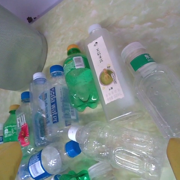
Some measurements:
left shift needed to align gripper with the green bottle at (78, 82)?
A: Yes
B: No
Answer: A: Yes
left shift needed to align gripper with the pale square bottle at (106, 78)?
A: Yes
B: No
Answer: B: No
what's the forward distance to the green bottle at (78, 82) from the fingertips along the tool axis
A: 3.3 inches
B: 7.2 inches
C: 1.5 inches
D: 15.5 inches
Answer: B: 7.2 inches
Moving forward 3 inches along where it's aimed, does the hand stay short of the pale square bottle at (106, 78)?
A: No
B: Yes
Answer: B: Yes
